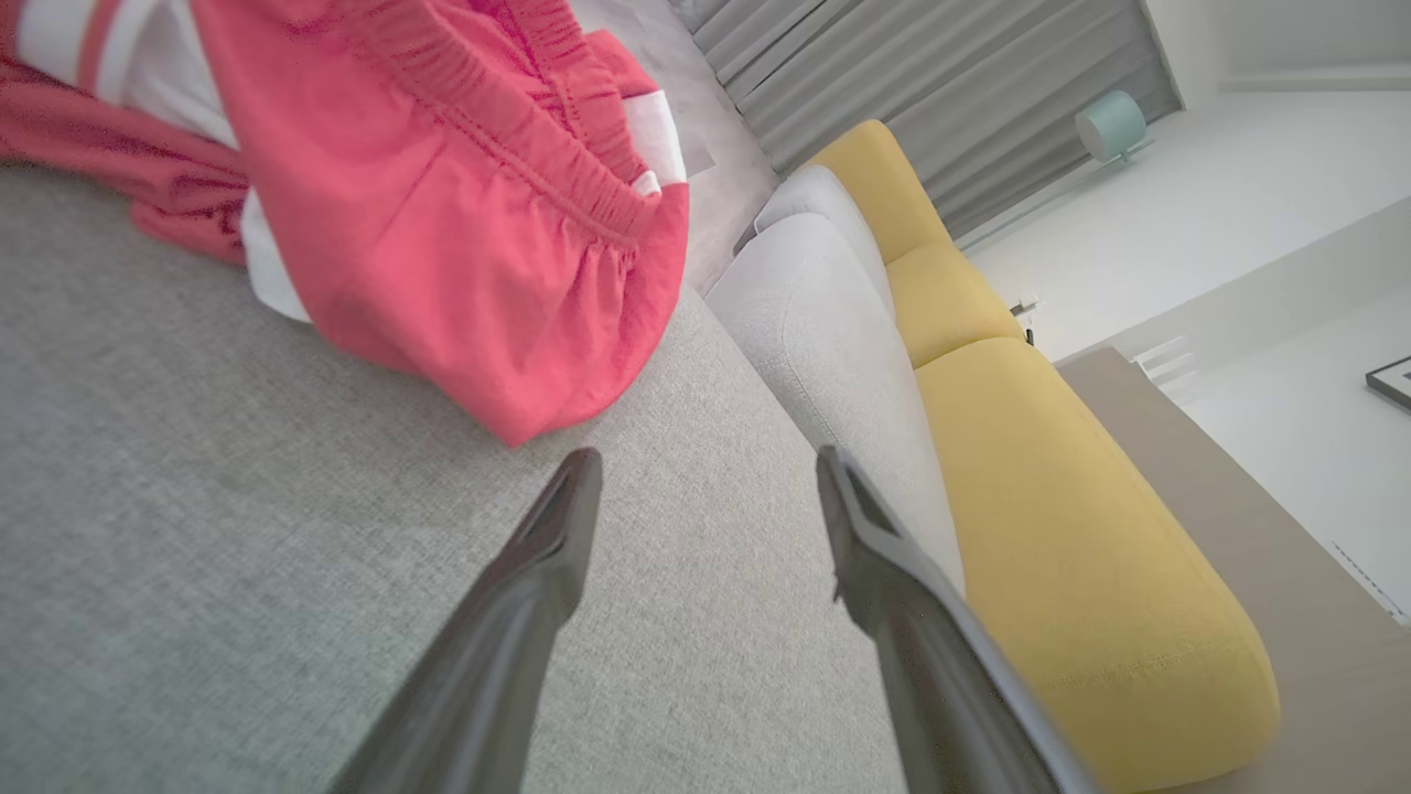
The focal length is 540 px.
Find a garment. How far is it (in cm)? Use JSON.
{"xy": [441, 211], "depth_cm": 12.2}
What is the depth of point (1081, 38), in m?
2.854
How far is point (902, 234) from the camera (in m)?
2.707
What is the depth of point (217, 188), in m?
0.120
